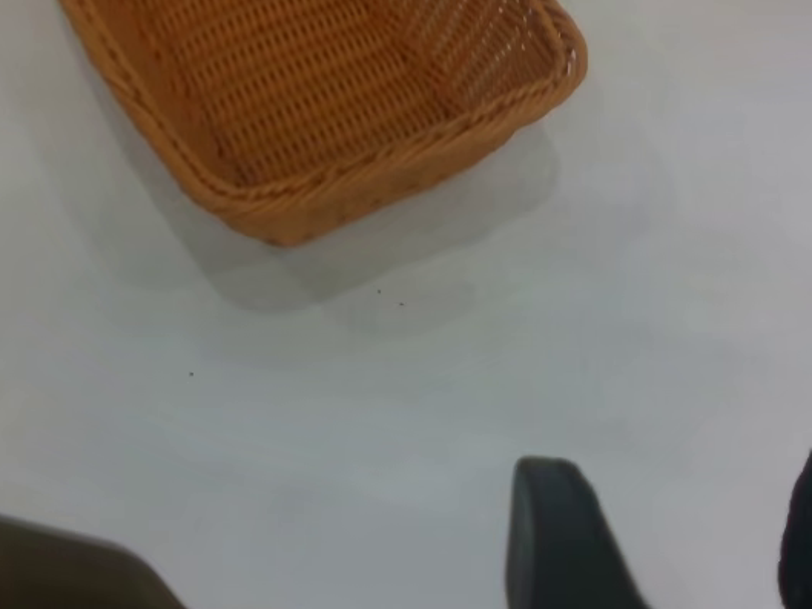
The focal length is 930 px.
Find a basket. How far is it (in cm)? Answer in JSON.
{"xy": [312, 66], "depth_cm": 52.6}
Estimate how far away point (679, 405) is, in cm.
44.0
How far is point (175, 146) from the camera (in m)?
0.407
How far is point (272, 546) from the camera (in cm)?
41.1
